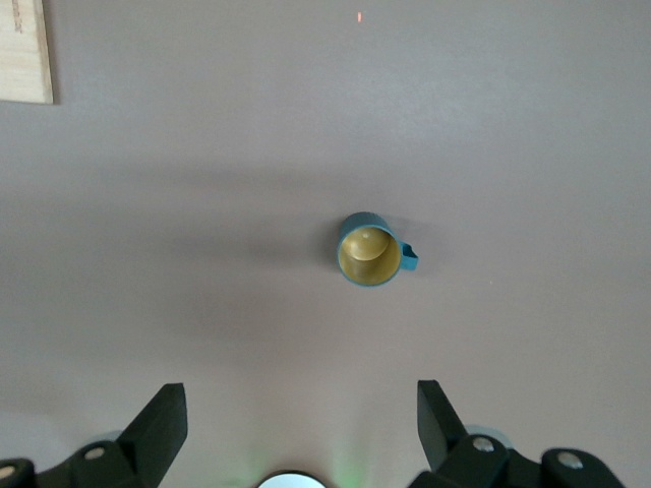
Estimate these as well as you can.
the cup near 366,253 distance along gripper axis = 41.5 cm
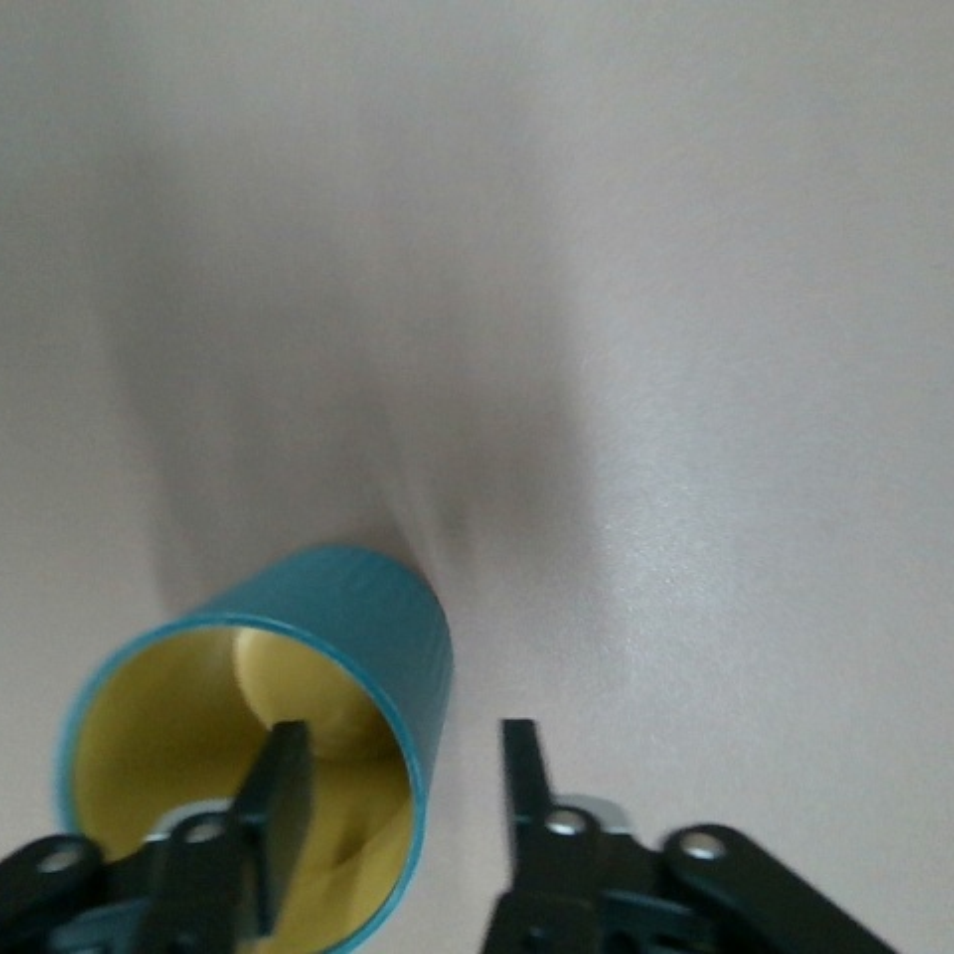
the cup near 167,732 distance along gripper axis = 3.9 cm
